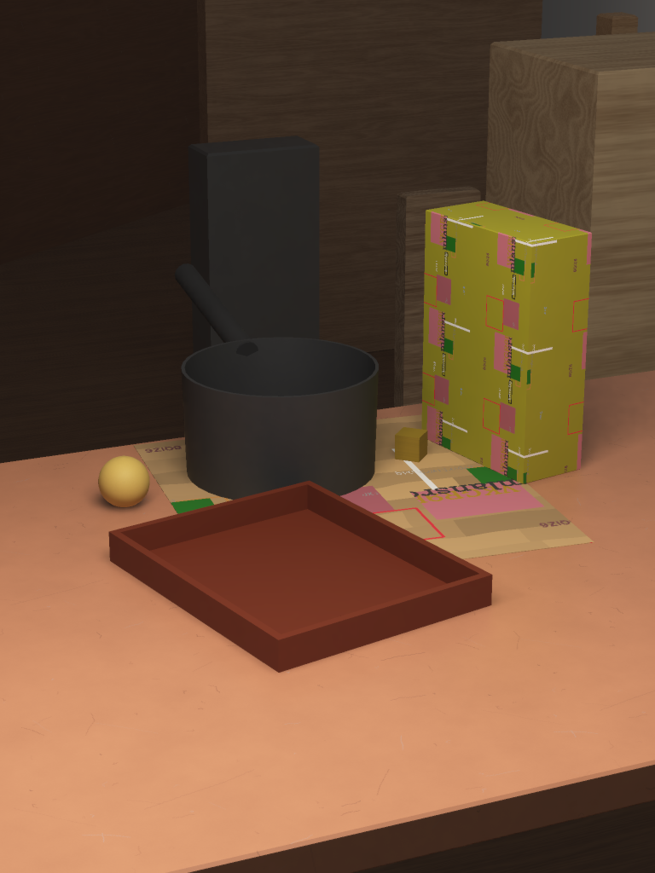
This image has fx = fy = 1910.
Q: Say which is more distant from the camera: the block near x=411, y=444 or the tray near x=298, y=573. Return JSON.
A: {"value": "block"}
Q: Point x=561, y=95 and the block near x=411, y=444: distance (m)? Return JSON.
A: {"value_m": 1.15}
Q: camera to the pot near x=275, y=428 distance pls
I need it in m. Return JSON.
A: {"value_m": 1.58}
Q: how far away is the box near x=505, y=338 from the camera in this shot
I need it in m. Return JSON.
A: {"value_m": 1.63}
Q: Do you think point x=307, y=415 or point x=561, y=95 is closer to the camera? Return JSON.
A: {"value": "point x=307, y=415"}
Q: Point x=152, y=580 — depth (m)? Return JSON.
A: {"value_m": 1.44}
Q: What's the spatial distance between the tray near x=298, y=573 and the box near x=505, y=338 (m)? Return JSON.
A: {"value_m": 0.30}
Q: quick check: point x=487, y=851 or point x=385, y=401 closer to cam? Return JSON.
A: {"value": "point x=487, y=851"}
